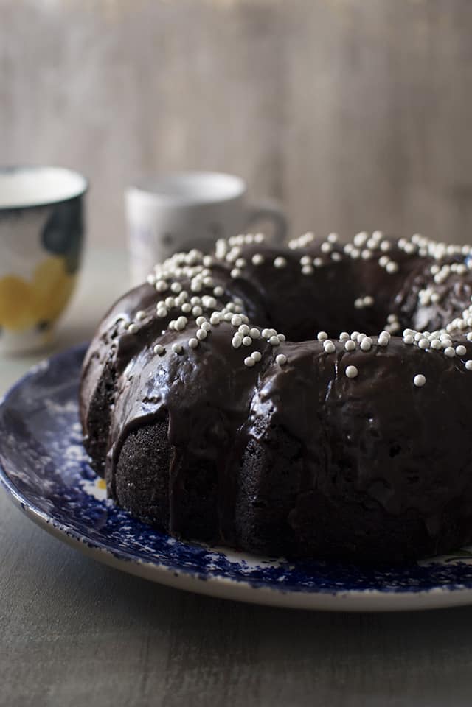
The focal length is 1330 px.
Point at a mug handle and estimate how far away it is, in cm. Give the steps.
Position in the image: (270, 215)
Opposite edges: (253, 202), (286, 233)
Size in the image = √((286 − 253)² + (233 − 202)²) = 45 px
Real size ≈ 3.2 cm
Distance from the camera = focal length × real size ÷ size in the image = 1330 × 3.2 ÷ 45 = 94.6 cm
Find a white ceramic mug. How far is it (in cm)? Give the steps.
Position in the image: (189, 216)
Opposite edges: (128, 227), (268, 199)
Size in the image = √((268 − 128)² + (227 − 199)²) = 143 px
Real size ≈ 9.7 cm
Distance from the camera = focal length × real size ÷ size in the image = 1330 × 9.7 ÷ 143 = 90.2 cm
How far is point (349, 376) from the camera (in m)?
0.621
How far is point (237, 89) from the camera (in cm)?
120.2
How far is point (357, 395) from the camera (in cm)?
61.7
